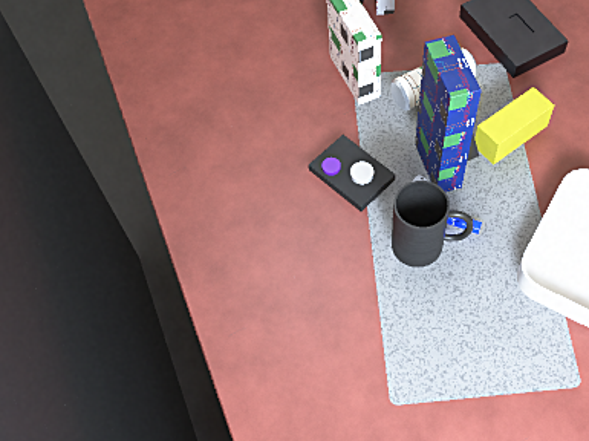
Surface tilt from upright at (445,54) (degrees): 90
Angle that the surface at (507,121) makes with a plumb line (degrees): 90
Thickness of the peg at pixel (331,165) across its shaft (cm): 2.8
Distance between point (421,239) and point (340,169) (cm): 20.4
